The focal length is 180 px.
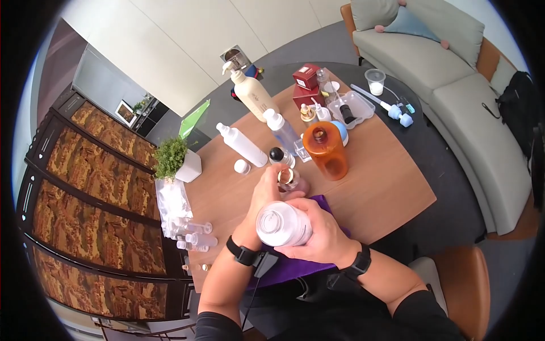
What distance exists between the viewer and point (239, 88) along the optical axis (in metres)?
0.435

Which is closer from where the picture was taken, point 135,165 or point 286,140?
point 286,140

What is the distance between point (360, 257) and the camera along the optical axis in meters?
0.253

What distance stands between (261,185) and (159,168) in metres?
0.420

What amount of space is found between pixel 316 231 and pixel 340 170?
7.60 inches

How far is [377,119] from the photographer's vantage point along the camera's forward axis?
0.397 meters

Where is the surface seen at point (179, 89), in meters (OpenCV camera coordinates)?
(-1.464, -1.150, 2.057)

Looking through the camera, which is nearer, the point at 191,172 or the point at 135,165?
the point at 191,172

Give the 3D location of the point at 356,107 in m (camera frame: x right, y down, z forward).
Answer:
(0.205, -0.162, 0.415)

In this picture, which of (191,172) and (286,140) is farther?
(191,172)

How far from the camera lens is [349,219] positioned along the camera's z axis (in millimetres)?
338

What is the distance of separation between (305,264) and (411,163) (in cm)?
32.7

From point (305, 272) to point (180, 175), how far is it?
57.0cm

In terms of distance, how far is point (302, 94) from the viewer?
0.482 m

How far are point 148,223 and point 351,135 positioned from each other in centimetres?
153.8

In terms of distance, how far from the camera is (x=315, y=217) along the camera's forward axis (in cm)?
25.1

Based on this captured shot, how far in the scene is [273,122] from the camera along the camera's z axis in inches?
14.16

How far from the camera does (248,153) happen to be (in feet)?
1.464

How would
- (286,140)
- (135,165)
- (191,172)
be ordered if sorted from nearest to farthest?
(286,140) < (191,172) < (135,165)

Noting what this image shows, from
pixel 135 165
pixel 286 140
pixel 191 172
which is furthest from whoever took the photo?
pixel 135 165

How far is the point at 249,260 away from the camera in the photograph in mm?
302

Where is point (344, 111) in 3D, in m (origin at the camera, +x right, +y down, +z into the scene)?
(0.170, -0.147, 0.415)

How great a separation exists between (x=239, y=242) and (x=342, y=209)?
22.5 cm
